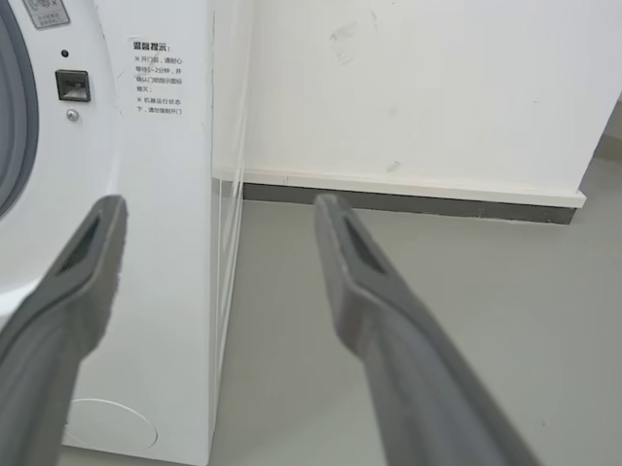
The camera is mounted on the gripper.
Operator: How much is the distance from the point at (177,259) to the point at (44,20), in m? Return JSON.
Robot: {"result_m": 0.199}
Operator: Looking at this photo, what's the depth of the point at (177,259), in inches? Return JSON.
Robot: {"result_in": 14.7}
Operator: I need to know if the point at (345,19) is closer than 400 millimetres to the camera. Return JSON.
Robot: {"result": false}
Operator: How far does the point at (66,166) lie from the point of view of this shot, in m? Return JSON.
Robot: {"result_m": 0.339}
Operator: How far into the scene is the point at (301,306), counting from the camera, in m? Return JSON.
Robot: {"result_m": 0.835}
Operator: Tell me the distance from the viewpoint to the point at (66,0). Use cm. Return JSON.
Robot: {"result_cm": 26.4}
